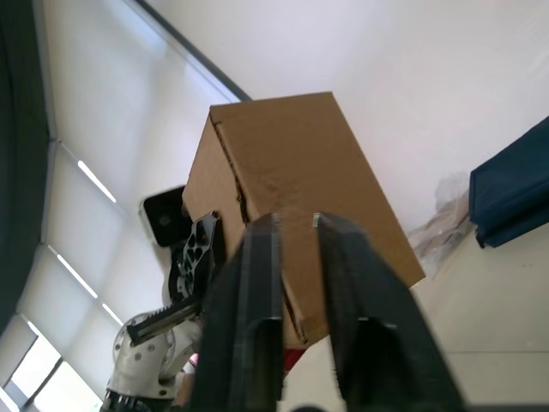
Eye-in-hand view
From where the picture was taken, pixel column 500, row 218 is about 17.3 inches away.
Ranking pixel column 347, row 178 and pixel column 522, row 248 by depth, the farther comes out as pixel column 522, row 248.
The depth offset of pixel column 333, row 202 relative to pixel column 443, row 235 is -16.9 inches.
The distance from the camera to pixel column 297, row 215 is 5.2 inches.
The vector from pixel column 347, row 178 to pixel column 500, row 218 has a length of 15.6 inches.
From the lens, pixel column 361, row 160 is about 6.1 inches away.
